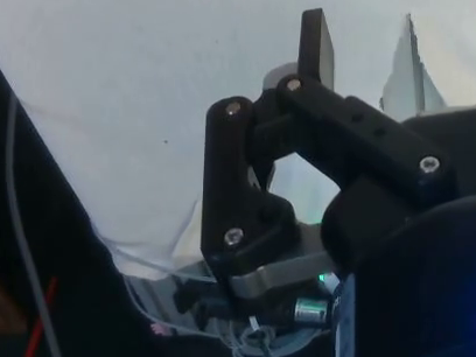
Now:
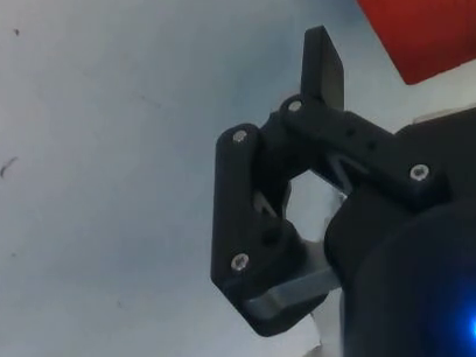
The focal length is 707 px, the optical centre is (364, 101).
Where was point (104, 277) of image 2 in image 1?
[262, 68]
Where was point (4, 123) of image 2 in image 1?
out of view
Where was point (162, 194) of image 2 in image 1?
[306, 10]
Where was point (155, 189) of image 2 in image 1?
[303, 6]
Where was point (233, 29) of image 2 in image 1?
out of view
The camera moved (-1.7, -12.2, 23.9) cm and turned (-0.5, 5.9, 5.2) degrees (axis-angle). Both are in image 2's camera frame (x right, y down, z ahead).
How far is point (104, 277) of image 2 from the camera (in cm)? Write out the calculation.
Same point in image 1: (262, 68)
Lens distortion: small
With the camera's turn undone = (262, 68) rotated by (0.5, -5.9, -5.2) degrees = (183, 74)
Shift in y = 74 − 277 = -203 px
Pixels from centre = 74 − 101 = -27 px
Depth = (focal length × move down − pixels from centre × move ahead) ÷ shift = (707 × (-12.2) − (-27) × 23.9) ÷ (-203) = (-8625.4 − (-645.3)) ÷ (-203) = -7980.1 ÷ (-203) = 39.3 cm
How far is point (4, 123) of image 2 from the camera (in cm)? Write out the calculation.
Same point in image 1: out of view, so can't triangulate
Depth by eye ≈ 31.4 cm
